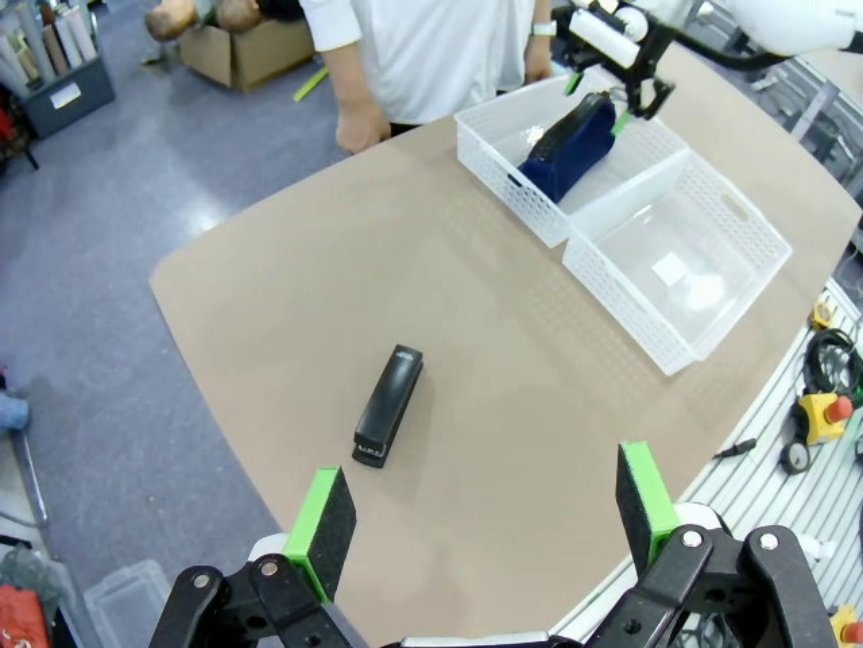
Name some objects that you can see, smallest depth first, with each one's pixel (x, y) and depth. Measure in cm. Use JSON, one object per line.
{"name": "black stapler", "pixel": [374, 435], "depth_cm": 42.5}
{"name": "dark blue pouch", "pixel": [581, 138], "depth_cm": 60.4}
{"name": "white plastic basket", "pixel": [677, 254], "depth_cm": 61.7}
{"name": "white plastic basket", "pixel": [494, 138], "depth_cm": 66.9}
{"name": "coiled black cable", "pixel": [832, 363], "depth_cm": 70.6}
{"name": "clear plastic container", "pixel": [126, 608], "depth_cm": 106.2}
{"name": "dark grey storage bin", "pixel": [86, 88], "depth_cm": 191.5}
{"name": "cardboard box", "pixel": [246, 61], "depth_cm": 192.9}

